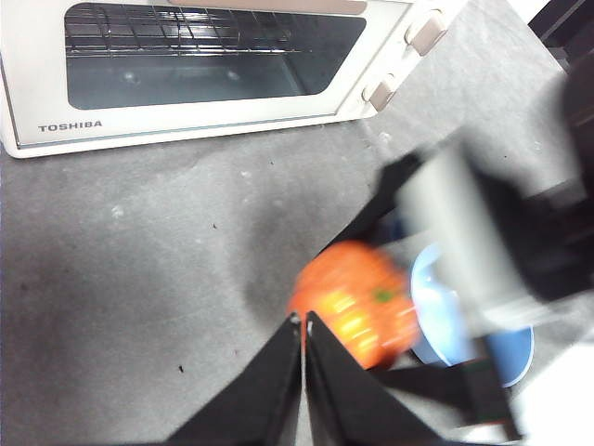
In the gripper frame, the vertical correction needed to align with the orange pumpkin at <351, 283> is 3.4 cm down.
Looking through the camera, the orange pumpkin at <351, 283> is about 21.7 cm away.
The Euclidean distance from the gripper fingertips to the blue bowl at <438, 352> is 25.7 cm.
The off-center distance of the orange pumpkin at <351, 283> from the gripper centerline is 2.3 cm to the right.
